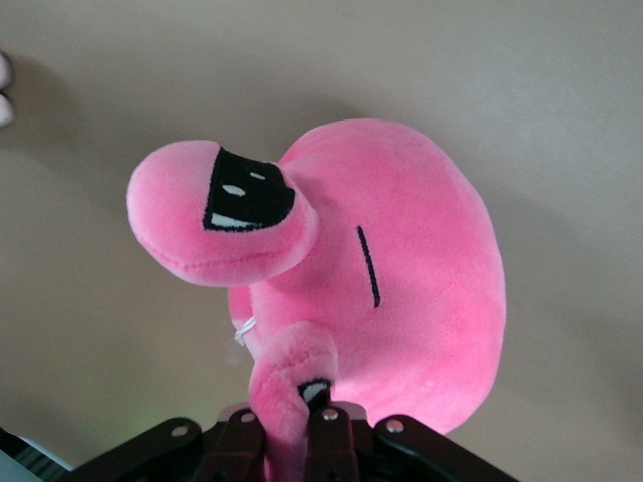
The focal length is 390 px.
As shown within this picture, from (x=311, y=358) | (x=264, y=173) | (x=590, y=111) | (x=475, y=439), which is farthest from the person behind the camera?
(x=475, y=439)

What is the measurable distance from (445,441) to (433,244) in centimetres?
8.1

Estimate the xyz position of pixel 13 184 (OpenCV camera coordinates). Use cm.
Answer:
(-43.5, -8.2, 54.0)

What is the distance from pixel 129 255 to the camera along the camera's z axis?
20.52 inches

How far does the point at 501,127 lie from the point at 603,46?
0.09m

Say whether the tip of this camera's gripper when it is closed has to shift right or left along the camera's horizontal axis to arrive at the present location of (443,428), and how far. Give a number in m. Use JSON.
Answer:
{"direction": "right", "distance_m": 0.059}

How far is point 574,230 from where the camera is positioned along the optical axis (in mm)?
362

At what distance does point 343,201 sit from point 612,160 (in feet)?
0.99

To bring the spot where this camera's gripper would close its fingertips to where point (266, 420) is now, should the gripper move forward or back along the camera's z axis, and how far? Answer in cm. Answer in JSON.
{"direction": "back", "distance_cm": 5.0}

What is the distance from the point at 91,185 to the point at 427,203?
485 millimetres

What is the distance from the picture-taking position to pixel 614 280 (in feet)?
1.20

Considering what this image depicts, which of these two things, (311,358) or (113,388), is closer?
(311,358)

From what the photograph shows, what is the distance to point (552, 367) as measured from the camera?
40.8 cm

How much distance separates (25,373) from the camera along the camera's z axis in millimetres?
668

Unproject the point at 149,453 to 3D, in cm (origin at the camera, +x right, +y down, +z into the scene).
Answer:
(-4.5, 5.4, 9.9)

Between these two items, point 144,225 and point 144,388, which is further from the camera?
point 144,388

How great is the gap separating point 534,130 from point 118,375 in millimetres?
649

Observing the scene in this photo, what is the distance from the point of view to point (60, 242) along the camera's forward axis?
549mm

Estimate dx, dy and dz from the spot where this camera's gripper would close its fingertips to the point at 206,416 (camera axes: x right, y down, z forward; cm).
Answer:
(-16.4, 19.9, 41.1)

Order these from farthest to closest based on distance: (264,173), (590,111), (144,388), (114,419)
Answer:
1. (114,419)
2. (144,388)
3. (590,111)
4. (264,173)

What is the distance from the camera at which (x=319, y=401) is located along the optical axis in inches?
4.93

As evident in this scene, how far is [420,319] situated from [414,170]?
0.07 metres

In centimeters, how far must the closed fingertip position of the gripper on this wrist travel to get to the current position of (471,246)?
9.5

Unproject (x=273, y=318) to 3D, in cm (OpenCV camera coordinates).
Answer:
(-2.1, 3.1, 16.1)

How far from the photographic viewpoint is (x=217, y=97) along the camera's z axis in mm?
420

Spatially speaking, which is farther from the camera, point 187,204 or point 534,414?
point 534,414

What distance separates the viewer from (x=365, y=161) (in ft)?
0.60
